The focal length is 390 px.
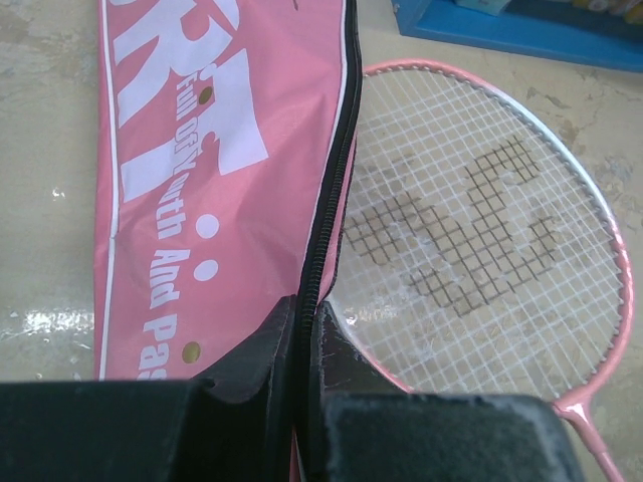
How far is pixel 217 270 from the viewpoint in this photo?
165 mm

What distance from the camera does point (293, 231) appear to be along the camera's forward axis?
0.153 metres

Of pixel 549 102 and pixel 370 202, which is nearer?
pixel 370 202

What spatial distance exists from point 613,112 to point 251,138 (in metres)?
0.592

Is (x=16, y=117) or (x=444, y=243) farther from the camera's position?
(x=444, y=243)

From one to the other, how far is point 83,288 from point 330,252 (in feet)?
0.734

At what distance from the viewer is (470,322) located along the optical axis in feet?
1.180

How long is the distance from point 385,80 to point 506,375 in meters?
0.325

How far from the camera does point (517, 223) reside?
0.420 metres

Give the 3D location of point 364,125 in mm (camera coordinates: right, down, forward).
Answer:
(37, -122, 401)

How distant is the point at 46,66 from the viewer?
1.051ft

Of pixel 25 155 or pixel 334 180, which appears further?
pixel 25 155

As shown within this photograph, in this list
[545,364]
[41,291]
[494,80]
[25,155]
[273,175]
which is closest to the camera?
[273,175]

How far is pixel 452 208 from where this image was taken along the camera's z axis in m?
0.399

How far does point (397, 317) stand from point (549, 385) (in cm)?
16.3

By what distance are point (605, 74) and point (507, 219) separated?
35.1cm

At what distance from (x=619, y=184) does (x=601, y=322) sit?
203mm

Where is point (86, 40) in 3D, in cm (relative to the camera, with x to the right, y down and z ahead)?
(-21.2, -17.9, 34.0)

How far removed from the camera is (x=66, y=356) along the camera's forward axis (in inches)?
10.10

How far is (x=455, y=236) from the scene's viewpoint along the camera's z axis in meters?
0.388

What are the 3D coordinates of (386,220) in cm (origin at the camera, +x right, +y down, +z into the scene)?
(5.5, -2.2, 37.0)

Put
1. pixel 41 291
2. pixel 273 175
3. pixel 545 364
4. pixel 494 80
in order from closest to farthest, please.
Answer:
pixel 273 175 < pixel 41 291 < pixel 545 364 < pixel 494 80

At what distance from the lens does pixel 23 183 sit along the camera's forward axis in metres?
0.284
